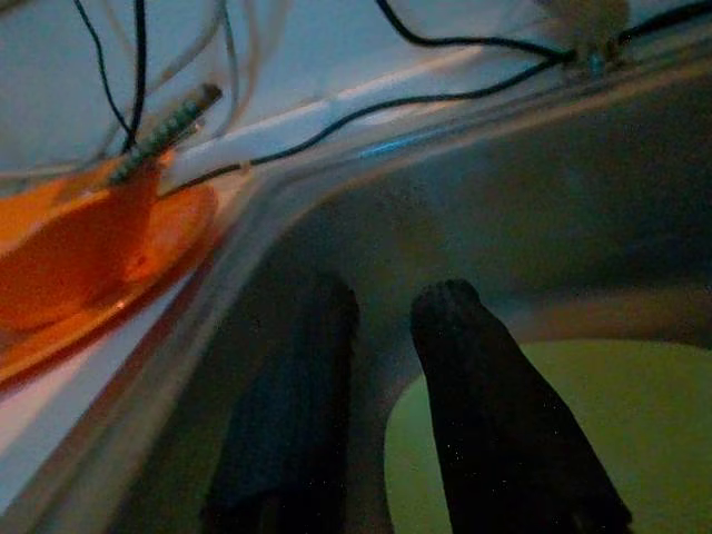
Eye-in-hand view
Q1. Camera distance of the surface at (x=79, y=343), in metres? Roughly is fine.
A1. It's roughly 0.22 metres from the lens.

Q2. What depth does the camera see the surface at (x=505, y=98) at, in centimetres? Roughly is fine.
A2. About 32 centimetres from the camera.

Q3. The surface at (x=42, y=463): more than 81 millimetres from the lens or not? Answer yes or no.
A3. yes

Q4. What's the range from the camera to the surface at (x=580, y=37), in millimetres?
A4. 273 millimetres, roughly.

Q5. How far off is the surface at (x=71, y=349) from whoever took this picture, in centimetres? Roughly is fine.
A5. Around 22 centimetres.

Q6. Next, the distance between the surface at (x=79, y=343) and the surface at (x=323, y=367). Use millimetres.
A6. Around 202 millimetres, point to point.

